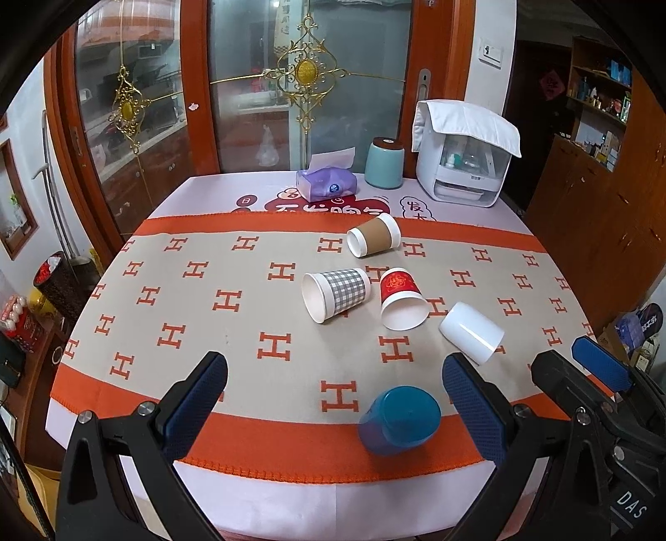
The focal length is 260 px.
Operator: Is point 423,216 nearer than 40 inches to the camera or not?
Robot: Yes.
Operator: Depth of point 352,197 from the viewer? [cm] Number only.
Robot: 64.8
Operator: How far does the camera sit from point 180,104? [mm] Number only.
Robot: 607
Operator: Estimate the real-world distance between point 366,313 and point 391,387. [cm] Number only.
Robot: 12.3
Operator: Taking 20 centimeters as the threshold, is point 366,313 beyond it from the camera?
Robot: Yes.
